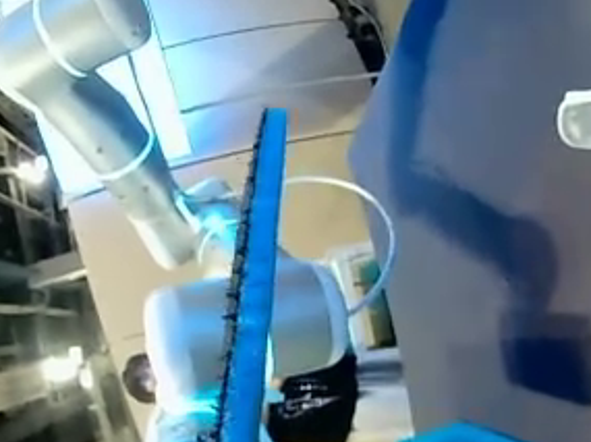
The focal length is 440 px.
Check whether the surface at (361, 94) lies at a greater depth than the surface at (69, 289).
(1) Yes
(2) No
2
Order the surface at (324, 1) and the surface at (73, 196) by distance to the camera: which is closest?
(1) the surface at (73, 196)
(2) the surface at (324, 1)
1
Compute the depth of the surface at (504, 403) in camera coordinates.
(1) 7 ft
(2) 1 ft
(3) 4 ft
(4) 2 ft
4
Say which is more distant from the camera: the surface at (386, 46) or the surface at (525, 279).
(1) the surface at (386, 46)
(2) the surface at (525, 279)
1
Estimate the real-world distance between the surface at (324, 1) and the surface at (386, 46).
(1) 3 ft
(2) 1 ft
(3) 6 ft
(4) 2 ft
4
